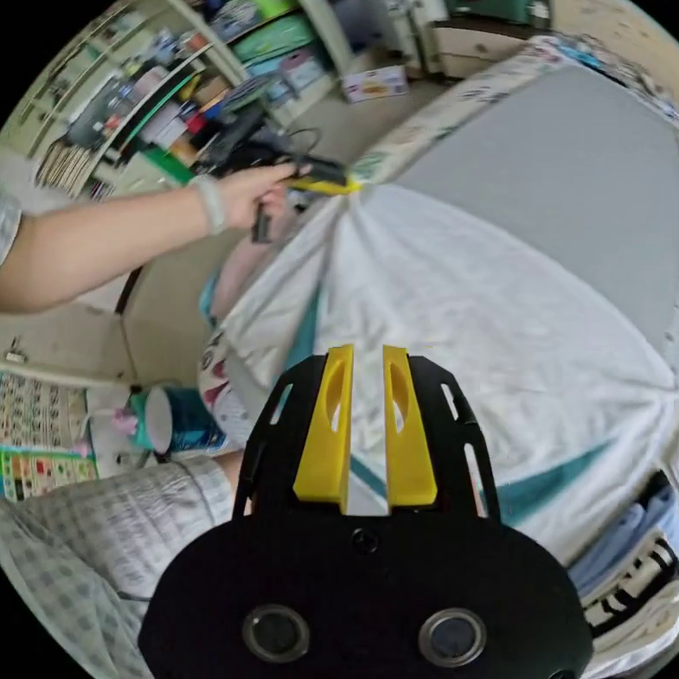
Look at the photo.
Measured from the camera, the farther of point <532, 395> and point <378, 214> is point <378, 214>.
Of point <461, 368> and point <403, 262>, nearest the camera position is point <461, 368>.
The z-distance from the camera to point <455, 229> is twenty-six centimetres.
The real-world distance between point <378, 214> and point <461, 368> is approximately twenty-three centimetres.
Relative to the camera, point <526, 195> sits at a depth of twenty-three centimetres.
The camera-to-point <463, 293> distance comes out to twenty-five centimetres.
